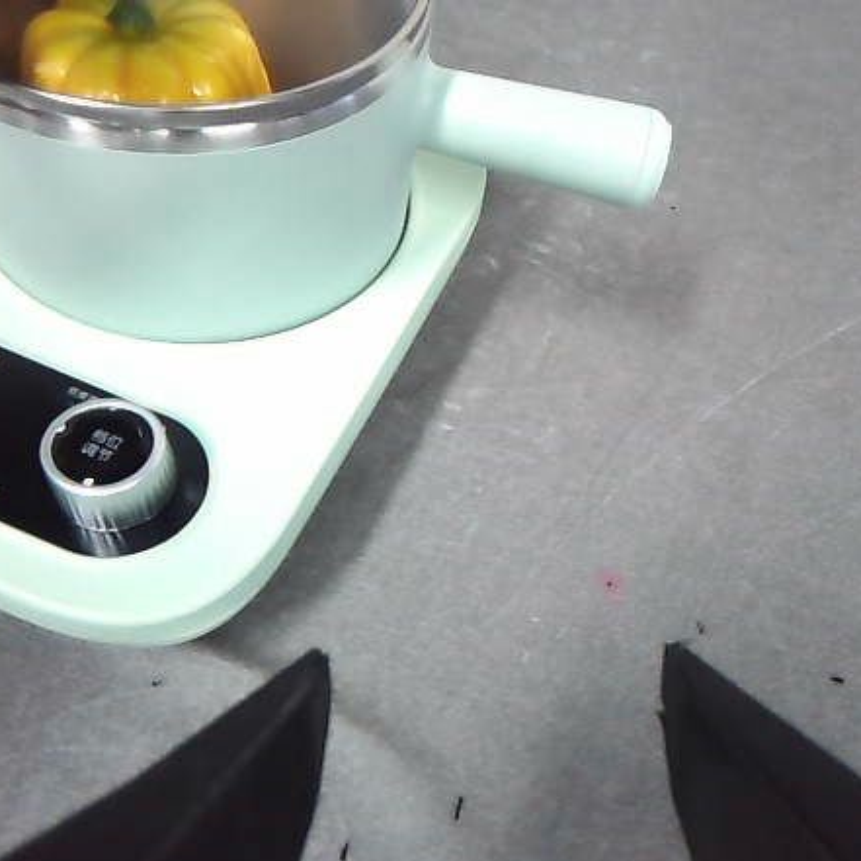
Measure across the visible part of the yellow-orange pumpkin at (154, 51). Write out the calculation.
Actual span ≈ 7.6 cm
Edges: (20, 51), (258, 51)
Span in pixels = 258 - 20 = 238 px
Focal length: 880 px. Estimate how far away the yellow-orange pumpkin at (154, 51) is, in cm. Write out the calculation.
Distance from the camera = focal length · actual span / span in pixels = 880 · 7.6 / 238 = 28.1 cm
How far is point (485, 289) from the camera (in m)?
0.404
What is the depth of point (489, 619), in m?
0.320
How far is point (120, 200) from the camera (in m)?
0.241
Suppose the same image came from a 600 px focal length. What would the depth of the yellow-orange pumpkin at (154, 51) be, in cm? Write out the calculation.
Distance from the camera = focal length · actual span / span in pixels = 600 · 7.6 / 238 = 19.2 cm
